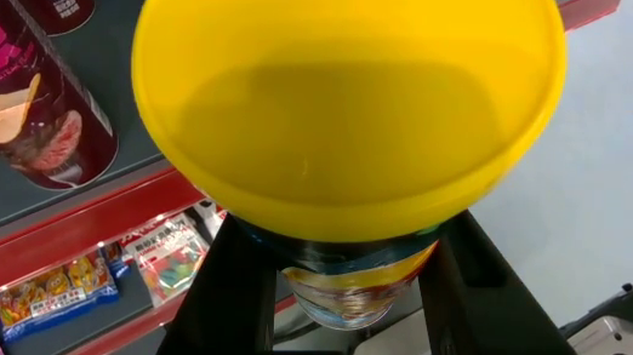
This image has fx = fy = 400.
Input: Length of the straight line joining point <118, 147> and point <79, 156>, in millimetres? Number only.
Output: 38
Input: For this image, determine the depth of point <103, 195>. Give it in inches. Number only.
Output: 10.5
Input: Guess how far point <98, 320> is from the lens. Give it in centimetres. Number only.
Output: 61.6
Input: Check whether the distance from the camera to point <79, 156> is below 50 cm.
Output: Yes
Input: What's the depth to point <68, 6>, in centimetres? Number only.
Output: 31.0
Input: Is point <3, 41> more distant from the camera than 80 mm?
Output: Yes
